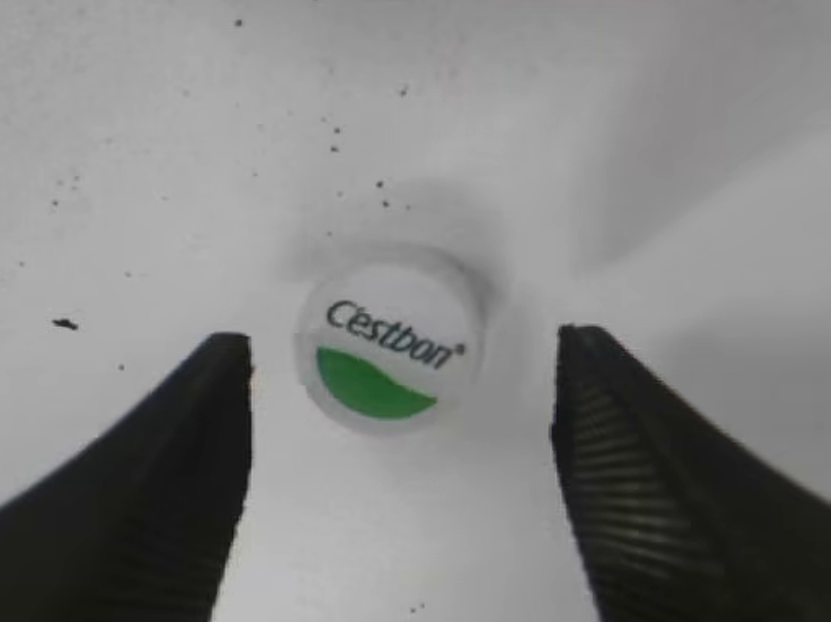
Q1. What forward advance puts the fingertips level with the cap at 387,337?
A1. 0.012 meters.

